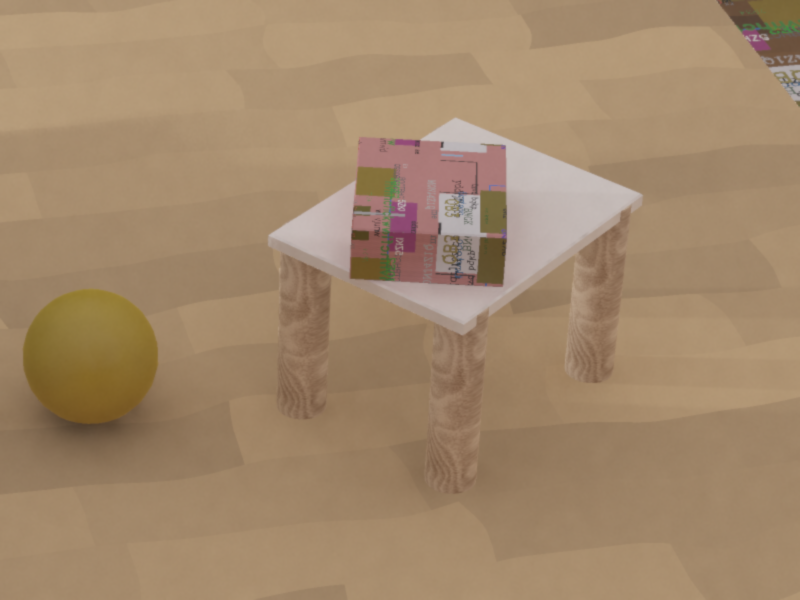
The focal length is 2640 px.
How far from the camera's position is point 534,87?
63.81 inches

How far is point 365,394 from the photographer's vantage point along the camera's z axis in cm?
134.3

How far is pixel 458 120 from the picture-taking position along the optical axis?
137.1 centimetres

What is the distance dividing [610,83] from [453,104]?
104 mm

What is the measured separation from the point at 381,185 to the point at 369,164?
0.066 feet

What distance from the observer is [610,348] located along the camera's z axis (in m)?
1.353

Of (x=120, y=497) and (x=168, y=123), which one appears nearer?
(x=120, y=497)

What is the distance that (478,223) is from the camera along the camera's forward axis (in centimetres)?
123.3

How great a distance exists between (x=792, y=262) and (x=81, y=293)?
41.5cm

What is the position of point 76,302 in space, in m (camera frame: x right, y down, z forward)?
(-0.157, 0.001, 1.282)

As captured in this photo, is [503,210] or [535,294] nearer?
[503,210]

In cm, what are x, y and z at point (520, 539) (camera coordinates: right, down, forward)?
(5.7, 11.4, 125.0)

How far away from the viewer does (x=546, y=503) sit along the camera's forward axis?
1274mm

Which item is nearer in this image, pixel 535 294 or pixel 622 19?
pixel 535 294

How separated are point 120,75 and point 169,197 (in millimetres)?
146

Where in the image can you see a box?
(429,212)

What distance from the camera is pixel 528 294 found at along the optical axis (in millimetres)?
1427

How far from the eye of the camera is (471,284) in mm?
1239
